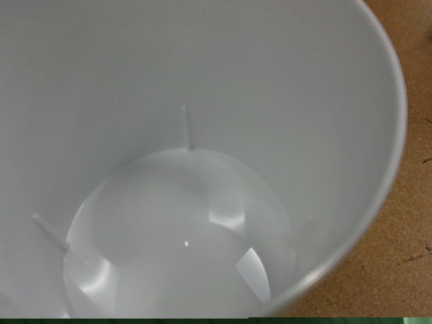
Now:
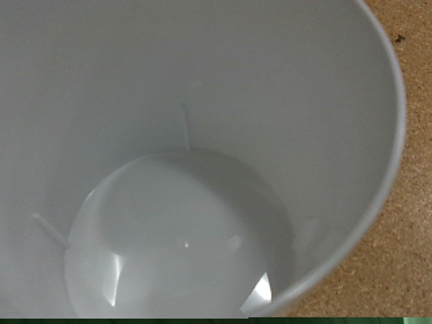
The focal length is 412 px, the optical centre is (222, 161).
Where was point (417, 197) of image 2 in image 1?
[353, 249]
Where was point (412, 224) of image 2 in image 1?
[348, 262]
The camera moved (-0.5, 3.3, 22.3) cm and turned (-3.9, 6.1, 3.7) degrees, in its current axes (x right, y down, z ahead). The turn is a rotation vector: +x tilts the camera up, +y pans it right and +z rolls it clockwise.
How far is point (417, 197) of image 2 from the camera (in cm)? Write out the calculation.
In image 1: (353, 249)
Lens distortion: small
Without the rotation = (353, 249) rotated by (3.9, -6.1, -3.7) degrees = (309, 211)
Shift in x = 309 - 417 = -108 px
Pixels from centre = 309 - 222 = 87 px
Depth = (focal length * move right - pixels from centre * move ahead) / shift = (412 * (-0.5) - 87 * 22.3) / (-108) = (-206 - 1940.1) / (-108) = -2146.1 / (-108) = 19.9 cm
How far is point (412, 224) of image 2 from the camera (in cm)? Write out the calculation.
In image 1: (348, 262)
Lens distortion: small
Without the rotation = (348, 262) rotated by (3.9, -6.1, -3.7) degrees = (305, 224)
Shift in x = 305 - 412 = -107 px
Pixels from centre = 305 - 222 = 83 px
Depth = (focal length * move right - pixels from centre * move ahead) / shift = (412 * (-0.5) - 83 * 22.3) / (-107) = (-206 - 1850.9) / (-107) = -2056.9 / (-107) = 19.2 cm
